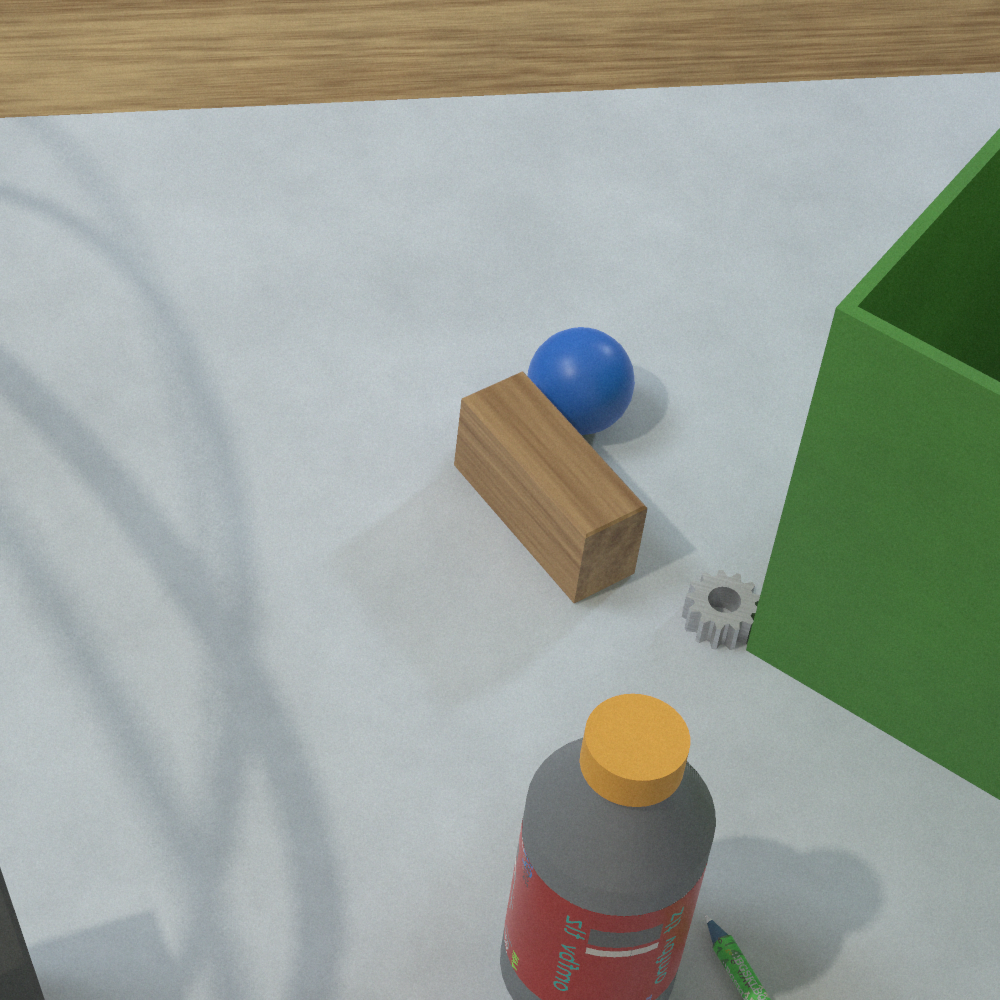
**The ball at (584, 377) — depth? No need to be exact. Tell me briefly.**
About 947 millimetres.

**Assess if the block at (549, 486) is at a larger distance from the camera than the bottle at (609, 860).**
yes

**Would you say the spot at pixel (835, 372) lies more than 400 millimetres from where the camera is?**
yes

